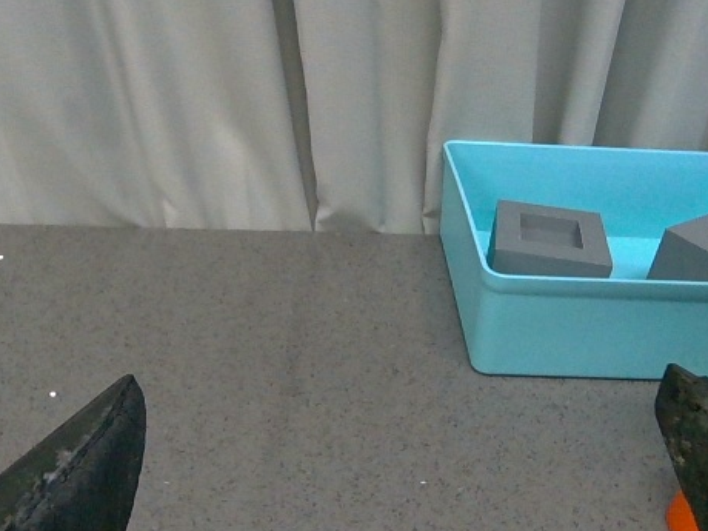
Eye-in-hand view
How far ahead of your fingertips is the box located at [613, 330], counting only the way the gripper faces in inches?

11.6

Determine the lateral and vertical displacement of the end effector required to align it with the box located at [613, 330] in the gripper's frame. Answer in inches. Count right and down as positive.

7.8, 7.6

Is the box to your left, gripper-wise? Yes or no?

No.

